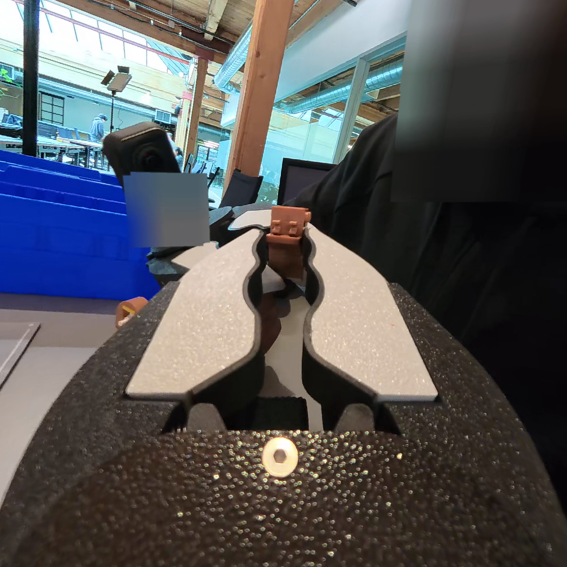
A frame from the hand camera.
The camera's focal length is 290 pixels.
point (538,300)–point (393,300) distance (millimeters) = 194
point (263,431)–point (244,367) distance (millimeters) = 150
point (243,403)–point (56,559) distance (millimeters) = 42
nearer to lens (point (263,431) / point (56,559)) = point (56,559)
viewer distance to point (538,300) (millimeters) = 211
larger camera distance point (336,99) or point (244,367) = point (336,99)
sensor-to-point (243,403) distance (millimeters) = 79
